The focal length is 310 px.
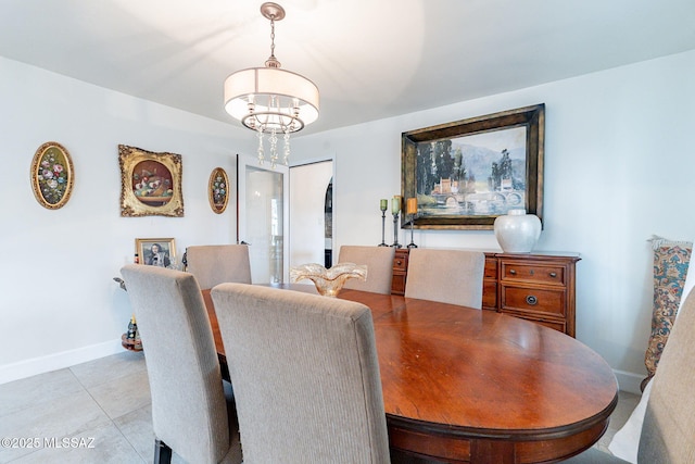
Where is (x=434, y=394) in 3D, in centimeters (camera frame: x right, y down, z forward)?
(22, 42, 81)

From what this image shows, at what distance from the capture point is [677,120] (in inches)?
86.0

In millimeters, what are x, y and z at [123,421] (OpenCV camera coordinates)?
(-1363, 1148, 1913)

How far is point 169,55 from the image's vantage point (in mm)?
2242

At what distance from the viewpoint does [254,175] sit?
13.3 ft

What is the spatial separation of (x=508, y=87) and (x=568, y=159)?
2.58ft

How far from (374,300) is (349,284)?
2.11 ft

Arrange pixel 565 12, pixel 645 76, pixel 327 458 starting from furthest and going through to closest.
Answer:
pixel 645 76
pixel 565 12
pixel 327 458

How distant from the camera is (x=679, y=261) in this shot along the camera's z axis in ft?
6.57

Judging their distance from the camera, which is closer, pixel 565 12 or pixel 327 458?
pixel 327 458

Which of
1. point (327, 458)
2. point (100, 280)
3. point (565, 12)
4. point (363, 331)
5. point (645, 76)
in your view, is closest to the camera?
point (363, 331)

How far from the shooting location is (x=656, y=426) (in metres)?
0.79

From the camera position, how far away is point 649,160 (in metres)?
2.26

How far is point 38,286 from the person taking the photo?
8.30 feet

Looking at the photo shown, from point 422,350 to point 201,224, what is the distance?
3.18m

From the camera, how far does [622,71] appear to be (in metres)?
2.35

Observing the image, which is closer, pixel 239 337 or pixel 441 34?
pixel 239 337

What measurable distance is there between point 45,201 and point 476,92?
3742 mm

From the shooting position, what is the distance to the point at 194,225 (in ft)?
11.6

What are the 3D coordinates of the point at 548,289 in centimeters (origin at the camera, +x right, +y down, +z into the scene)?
(141, 40, 221)

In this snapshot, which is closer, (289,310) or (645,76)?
(289,310)

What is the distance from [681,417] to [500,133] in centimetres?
253

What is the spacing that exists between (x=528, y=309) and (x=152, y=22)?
3080 millimetres
